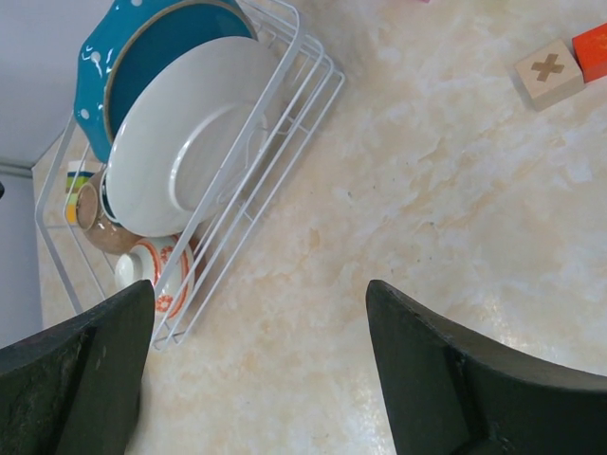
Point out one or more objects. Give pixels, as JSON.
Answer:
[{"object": "rack", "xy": [287, 90]}]

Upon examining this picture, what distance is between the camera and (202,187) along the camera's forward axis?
13.57 inches

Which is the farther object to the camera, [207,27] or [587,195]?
[207,27]

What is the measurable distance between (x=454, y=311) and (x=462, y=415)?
0.271 meters

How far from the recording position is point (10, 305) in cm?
80.4

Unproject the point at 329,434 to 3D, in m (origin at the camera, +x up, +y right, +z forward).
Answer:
(-0.196, 0.024, 0.388)

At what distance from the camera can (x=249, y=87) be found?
1.050 ft

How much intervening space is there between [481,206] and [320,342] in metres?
0.192

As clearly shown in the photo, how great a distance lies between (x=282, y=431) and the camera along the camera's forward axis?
0.420 metres

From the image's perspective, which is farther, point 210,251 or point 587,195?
point 210,251

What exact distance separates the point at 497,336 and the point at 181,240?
27.0 cm

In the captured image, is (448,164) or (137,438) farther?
(137,438)

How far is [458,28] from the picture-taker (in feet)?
1.152

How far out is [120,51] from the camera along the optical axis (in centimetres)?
29.4

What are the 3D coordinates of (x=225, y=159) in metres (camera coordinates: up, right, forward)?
(0.056, -0.065, 0.337)

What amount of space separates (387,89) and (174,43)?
0.192 m

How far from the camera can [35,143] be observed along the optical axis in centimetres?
84.9

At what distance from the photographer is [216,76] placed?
0.964 feet
